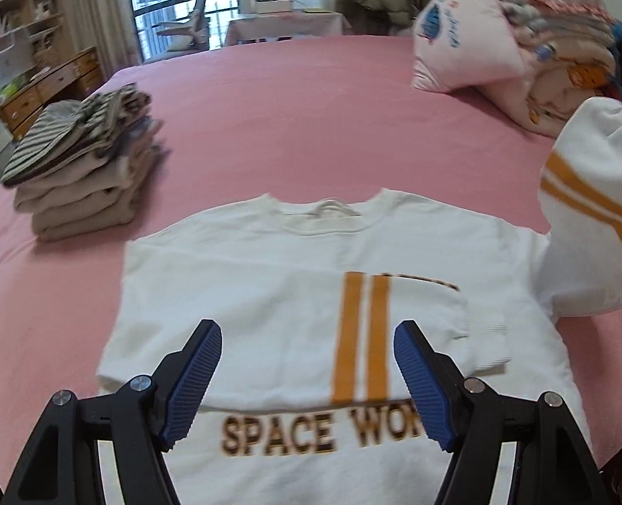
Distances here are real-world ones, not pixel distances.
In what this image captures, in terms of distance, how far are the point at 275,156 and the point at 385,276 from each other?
29.0cm

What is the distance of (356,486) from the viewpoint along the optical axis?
17.6 centimetres

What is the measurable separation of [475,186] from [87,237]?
64.3 centimetres

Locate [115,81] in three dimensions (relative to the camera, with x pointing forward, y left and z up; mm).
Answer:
(983, 908, 800)

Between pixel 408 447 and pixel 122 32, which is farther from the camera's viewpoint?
pixel 122 32

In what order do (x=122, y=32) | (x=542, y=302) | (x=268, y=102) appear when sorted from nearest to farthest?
(x=542, y=302) → (x=268, y=102) → (x=122, y=32)

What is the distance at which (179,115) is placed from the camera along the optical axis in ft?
2.034

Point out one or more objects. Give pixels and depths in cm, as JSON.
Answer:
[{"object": "white sweatshirt", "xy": [257, 279], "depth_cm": 31.2}, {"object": "pink bed", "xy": [305, 116], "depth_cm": 58.2}]

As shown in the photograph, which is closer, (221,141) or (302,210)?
(302,210)

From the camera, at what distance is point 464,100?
2.291 ft

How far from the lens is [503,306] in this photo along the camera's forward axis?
28.5 cm

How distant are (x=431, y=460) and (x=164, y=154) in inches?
24.32

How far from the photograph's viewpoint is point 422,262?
0.334 metres

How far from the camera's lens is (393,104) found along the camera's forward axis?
640 millimetres

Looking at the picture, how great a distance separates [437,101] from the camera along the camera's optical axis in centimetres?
68.1

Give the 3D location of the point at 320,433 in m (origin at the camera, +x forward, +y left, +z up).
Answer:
(0.212, -0.009, -0.149)

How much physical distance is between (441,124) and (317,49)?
752 mm

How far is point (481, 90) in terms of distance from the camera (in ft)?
2.351
